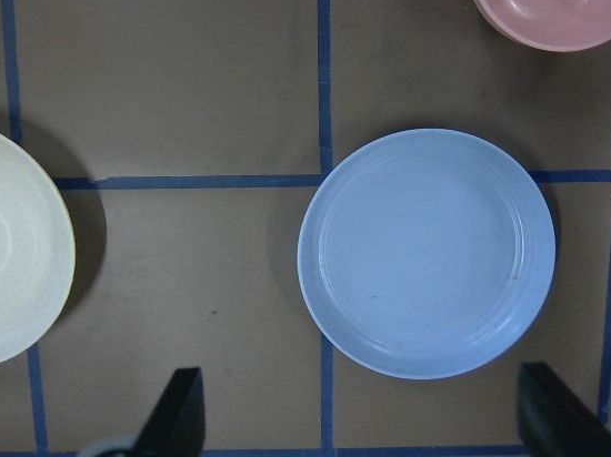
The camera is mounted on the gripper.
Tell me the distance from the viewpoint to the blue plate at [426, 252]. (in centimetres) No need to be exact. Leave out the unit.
42
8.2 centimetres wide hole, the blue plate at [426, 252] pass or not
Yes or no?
No
